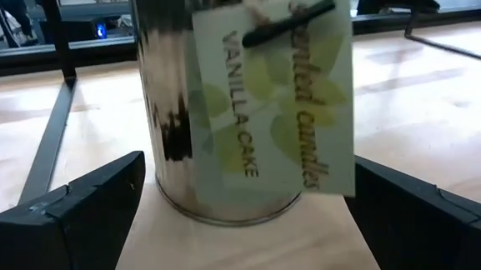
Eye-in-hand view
<question>Horizontal and vertical move so the jaws point at the silver-grey metal jar at 163,46?</question>
<answer>1 in left, 2 in up</answer>
<question>Guess how far the silver-grey metal jar at 163,46 is from the lens.</question>
<answer>3 in</answer>
